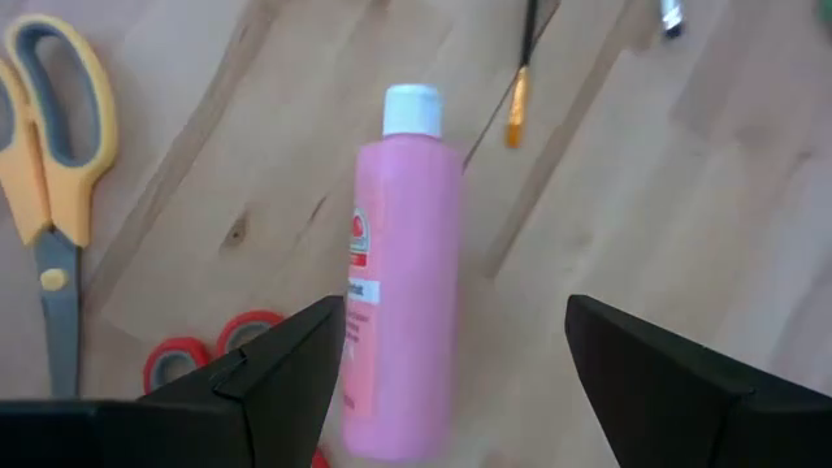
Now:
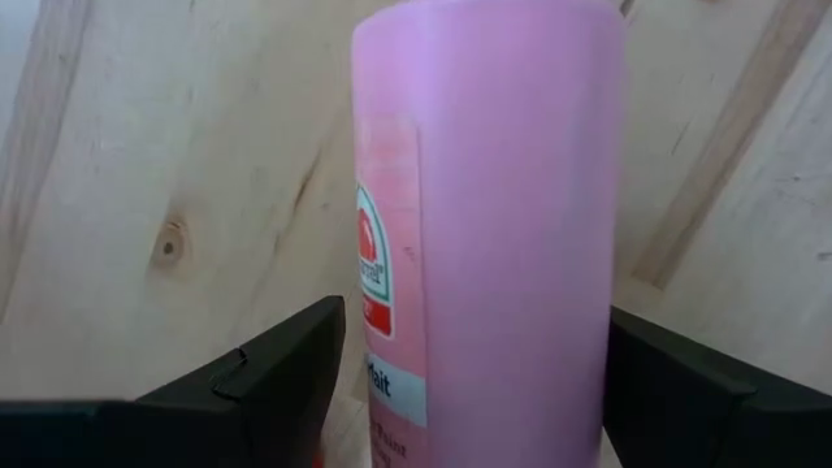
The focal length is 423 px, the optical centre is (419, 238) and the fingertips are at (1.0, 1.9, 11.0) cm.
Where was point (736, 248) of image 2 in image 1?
[529, 260]
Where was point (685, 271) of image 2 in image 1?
[506, 268]
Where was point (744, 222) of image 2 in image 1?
[533, 247]
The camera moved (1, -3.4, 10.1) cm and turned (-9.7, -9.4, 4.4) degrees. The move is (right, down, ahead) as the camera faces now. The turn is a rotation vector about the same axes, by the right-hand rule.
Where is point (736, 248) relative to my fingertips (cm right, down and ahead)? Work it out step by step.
In image 1: (529, 260)
Lens distortion: small
Corrected for the turn = (529, 260) rotated by (9.7, 9.4, -4.4) degrees = (607, 175)
Parallax in x = 607 - 736 = -129 px
Pixels from centre = 607 - 419 = 188 px
Depth = (focal length * move right - pixels from centre * move ahead) / parallax = (423 * 1 - 188 * 10.1) / (-129) = (423 - 1898.8) / (-129) = -1475.8 / (-129) = 11.4 cm
Right of the camera = (x - centre x) * depth / focal length = (736 - 419) * 11.4 / 423 = 8.5 cm
Down from the camera = (y - centre y) * depth / focal length = (248 - 238) * 11.4 / 423 = 0.3 cm
From the fingertips = (right, down, depth) - fingertips = (8.5, 0.3, 11.4) - (1.0, 1.9, 11.0) = (7.5, -1.6, 0.4) cm
Would closing now pinch that exact spot? no
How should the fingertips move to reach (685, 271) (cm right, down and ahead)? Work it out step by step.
In image 1: (506, 268)
Lens distortion: small
Corrected for the turn = (506, 268) rotated by (9.7, 9.4, -4.4) degrees = (582, 186)
Parallax in x = 582 - 685 = -103 px
Pixels from centre = 582 - 419 = 163 px
Depth = (focal length * move right - pixels from centre * move ahead) / parallax = (423 * 1 - 163 * 10.1) / (-103) = (423 - 1646.3) / (-103) = -1223.3 / (-103) = 11.9 cm
Right of the camera = (x - centre x) * depth / focal length = (685 - 419) * 11.9 / 423 = 7.5 cm
Down from the camera = (y - centre y) * depth / focal length = (271 - 238) * 11.9 / 423 = 0.9 cm
From the fingertips = (right, down, depth) - fingertips = (7.5, 0.9, 11.9) - (1.0, 1.9, 11.0) = (6.5, -1.0, 0.9) cm
Would closing now pinch that exact spot? no
